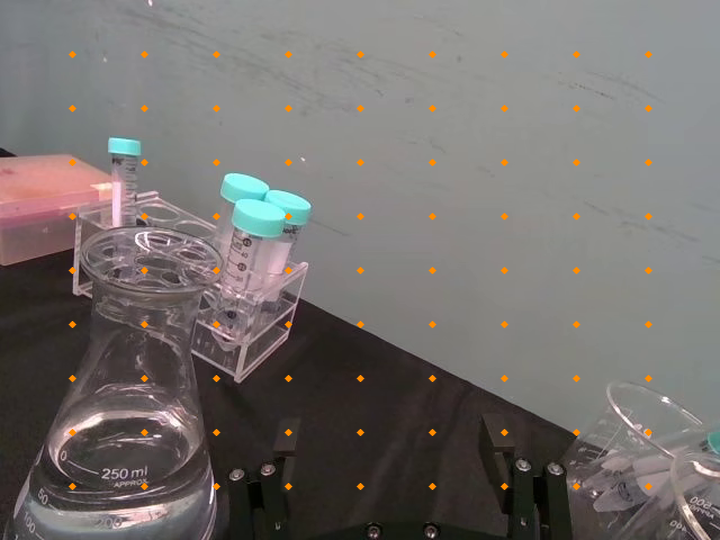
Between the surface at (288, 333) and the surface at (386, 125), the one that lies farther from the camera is the surface at (386, 125).
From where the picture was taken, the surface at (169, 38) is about 0.72 metres away.
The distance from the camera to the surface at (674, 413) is 0.31 metres.
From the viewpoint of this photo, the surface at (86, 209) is 0.32 metres away.
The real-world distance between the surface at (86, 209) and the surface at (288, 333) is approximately 0.18 metres.
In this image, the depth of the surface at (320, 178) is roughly 0.71 metres.
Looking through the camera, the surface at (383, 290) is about 0.74 metres away.
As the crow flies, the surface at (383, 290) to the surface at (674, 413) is 0.48 metres.
